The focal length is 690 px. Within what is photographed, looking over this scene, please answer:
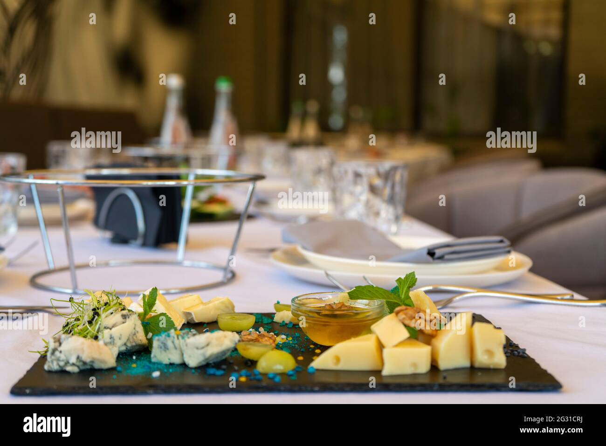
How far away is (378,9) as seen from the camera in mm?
9188

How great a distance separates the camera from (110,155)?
2.50 m

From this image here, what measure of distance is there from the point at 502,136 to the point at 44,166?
6.73 m

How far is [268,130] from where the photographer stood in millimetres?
8734

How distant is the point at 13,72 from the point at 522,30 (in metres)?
6.85

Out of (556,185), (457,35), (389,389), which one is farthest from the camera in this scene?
(457,35)

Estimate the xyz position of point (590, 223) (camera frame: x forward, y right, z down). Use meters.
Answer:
(1.74, 0.73, 0.00)

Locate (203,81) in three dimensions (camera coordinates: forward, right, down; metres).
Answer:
(7.48, -1.08, -1.53)

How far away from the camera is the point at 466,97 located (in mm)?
9031

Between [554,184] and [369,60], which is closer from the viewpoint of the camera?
[554,184]

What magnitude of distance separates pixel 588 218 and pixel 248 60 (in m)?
6.83

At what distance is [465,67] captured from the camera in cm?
905

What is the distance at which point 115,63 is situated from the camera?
5508 millimetres

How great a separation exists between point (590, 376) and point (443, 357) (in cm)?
12

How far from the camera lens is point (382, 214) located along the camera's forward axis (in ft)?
4.20

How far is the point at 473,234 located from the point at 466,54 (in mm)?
6969

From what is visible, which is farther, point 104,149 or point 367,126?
point 367,126

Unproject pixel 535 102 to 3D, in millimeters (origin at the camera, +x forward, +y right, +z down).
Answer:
(8703, 2930, -1513)

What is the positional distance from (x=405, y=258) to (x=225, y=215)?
0.79 metres

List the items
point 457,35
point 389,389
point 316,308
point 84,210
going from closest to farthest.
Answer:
point 389,389 < point 316,308 < point 84,210 < point 457,35

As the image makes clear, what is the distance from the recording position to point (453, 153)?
8031mm

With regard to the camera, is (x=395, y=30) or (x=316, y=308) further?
(x=395, y=30)

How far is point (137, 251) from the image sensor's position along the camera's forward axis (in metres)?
1.15
